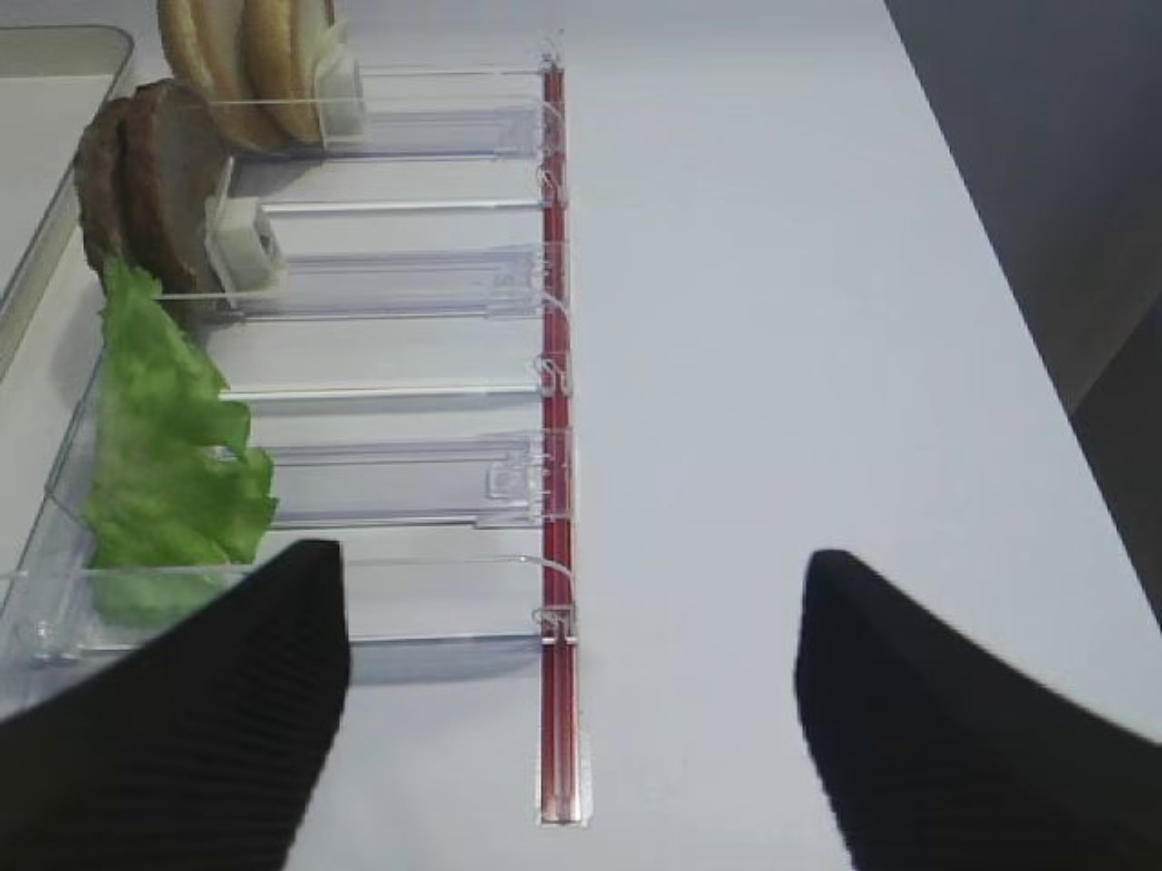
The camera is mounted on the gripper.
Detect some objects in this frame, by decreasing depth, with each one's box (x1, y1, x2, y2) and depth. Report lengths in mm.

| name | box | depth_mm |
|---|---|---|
| metal tray | [0, 25, 134, 377] | 489 |
| bread bun slice | [243, 0, 336, 143] | 388 |
| bread bun slice | [158, 0, 287, 151] | 378 |
| brown burger patty | [123, 80, 227, 294] | 334 |
| brown burger patty | [74, 98, 133, 276] | 305 |
| green lettuce leaf | [85, 261, 278, 628] | 272 |

